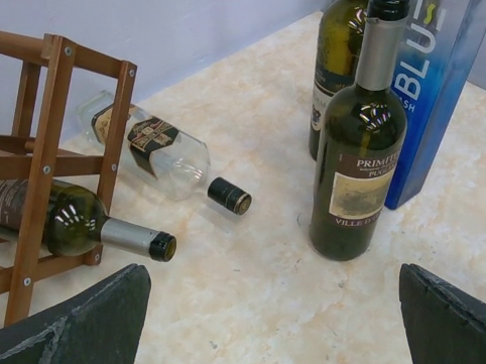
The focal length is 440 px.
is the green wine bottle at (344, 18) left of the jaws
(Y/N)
N.
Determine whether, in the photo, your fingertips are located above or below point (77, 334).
Above.
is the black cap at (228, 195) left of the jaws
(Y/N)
Y.
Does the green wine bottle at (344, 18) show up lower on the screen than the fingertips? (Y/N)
N.
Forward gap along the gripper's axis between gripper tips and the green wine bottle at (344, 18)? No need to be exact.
About 0.37 m.
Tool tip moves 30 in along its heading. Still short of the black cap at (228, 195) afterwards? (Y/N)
N.
